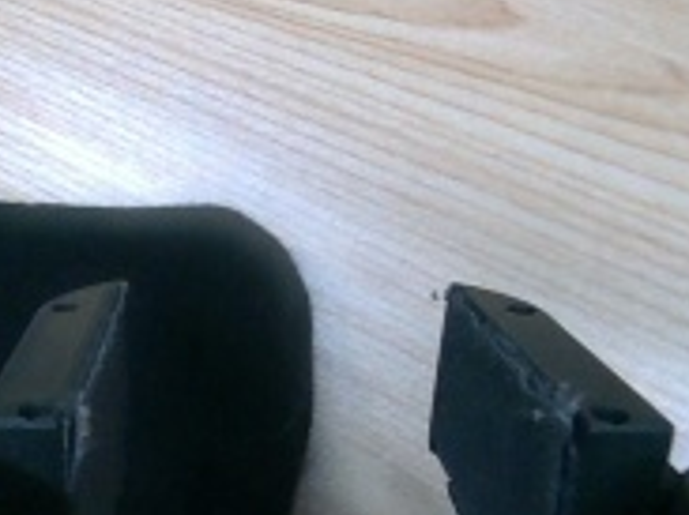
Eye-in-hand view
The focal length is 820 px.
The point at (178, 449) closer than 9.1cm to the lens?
no

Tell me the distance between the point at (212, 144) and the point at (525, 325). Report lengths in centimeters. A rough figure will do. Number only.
8

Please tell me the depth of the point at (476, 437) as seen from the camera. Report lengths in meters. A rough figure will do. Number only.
0.09

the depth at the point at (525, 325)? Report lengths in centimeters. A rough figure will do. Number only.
9

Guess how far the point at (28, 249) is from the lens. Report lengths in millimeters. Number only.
137

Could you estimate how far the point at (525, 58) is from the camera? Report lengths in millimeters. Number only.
170

